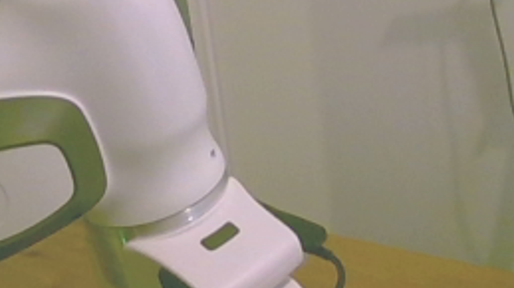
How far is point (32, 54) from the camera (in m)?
0.37
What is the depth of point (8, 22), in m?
0.37
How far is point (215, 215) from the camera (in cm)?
42.6
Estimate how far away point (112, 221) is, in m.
0.42
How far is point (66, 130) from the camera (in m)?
0.36
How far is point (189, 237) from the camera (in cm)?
41.5
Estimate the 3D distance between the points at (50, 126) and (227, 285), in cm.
11.7
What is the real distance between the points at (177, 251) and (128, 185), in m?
0.04
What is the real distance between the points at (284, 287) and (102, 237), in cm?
10.3
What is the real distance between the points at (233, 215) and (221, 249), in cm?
2.5
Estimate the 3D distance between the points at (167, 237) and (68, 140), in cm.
8.4
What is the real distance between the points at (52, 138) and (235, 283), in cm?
11.5
